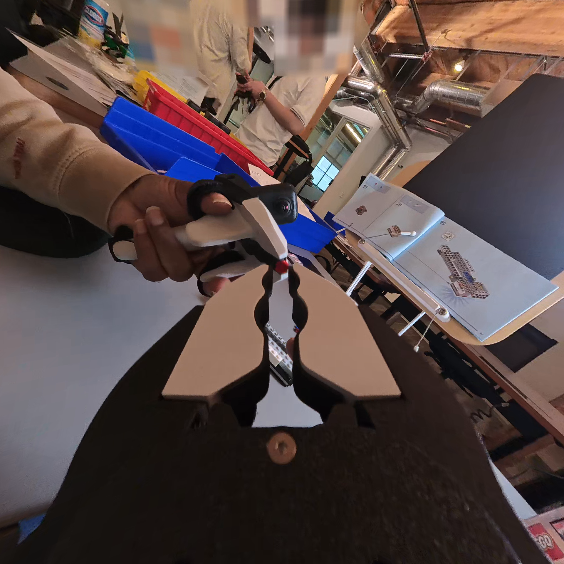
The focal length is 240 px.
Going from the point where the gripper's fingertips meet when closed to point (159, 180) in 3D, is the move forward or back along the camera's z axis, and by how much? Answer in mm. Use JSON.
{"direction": "forward", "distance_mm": 61}

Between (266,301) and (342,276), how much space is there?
3.789 metres

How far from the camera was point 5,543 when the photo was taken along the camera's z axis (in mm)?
99

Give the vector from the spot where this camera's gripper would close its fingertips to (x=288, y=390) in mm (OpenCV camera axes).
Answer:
(8, 134, 130)

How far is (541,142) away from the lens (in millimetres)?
405

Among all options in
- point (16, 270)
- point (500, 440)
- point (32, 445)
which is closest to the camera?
point (32, 445)

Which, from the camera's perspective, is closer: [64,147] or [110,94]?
[64,147]

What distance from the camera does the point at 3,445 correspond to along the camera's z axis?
12.4 centimetres

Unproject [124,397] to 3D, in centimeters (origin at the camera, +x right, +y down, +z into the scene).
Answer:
(-4.2, 3.1, 6.3)

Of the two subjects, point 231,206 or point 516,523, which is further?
point 231,206

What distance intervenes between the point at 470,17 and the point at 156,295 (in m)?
4.530

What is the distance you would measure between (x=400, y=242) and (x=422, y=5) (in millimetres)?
4782

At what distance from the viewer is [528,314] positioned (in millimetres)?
345

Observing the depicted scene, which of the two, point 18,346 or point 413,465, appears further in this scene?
point 18,346

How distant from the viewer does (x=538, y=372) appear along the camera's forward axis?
3369mm

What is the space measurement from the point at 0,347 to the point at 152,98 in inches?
30.44

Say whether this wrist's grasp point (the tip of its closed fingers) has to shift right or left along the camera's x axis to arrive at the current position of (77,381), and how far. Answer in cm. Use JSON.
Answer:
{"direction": "left", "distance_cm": 14.1}

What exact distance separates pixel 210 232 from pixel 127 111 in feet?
1.629

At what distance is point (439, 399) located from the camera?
0.205 feet

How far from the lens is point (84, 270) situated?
0.234 m

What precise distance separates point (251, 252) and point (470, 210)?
443 mm

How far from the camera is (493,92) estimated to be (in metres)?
2.614

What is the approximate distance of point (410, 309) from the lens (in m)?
1.704

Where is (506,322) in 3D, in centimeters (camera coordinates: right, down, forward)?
(33.1, 6.0, 34.8)

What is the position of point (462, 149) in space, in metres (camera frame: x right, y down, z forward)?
(0.353, -0.259, 0.463)

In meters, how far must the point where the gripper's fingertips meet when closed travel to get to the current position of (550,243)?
0.464

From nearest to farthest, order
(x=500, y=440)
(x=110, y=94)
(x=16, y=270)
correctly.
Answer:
(x=16, y=270) < (x=110, y=94) < (x=500, y=440)
